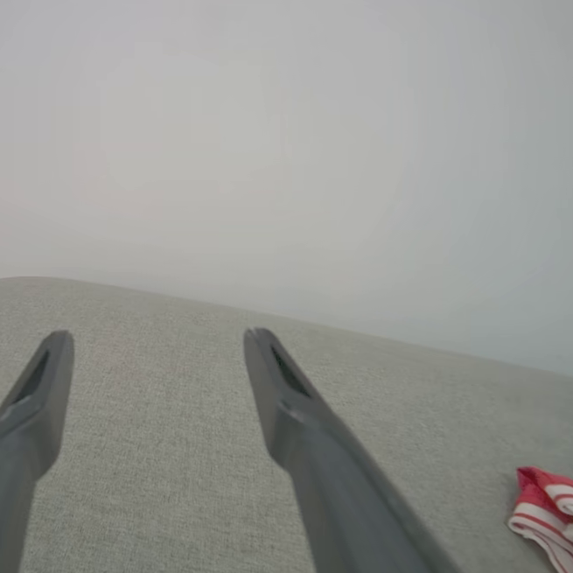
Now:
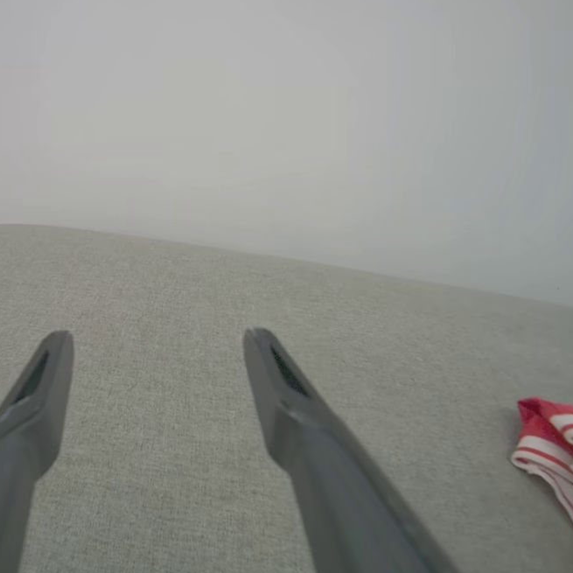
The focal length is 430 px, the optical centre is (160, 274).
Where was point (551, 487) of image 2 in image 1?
[545, 552]
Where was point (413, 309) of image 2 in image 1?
[418, 376]
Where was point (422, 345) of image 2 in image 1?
[426, 412]
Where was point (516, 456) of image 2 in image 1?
[513, 521]
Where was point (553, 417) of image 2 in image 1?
[547, 487]
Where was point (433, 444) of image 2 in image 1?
[436, 508]
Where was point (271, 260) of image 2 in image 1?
[284, 322]
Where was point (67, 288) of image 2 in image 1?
[96, 343]
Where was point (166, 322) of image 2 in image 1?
[188, 380]
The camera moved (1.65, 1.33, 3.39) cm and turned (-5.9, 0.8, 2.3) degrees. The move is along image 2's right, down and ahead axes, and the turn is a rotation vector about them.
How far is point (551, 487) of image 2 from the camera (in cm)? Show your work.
In image 1: (545, 552)
Lens distortion: too large to triangulate
Depth by eye ≈ 22.1 cm
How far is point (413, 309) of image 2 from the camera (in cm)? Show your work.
In image 1: (418, 376)
Lens distortion: small
Without the rotation = (418, 376) rotated by (5.9, -0.8, -2.3) degrees = (408, 320)
Disparity in y = 320 - 309 = 11 px
Pixels from centre = 320 - 274 = 46 px
Depth = (focal length × move down - pixels from centre × move ahead) / disparity = (430 × 1.33 - 46 × 3.39) / 11 = (571.9 - 155.94) / 11 = 415.96 / 11 = 37.8 cm
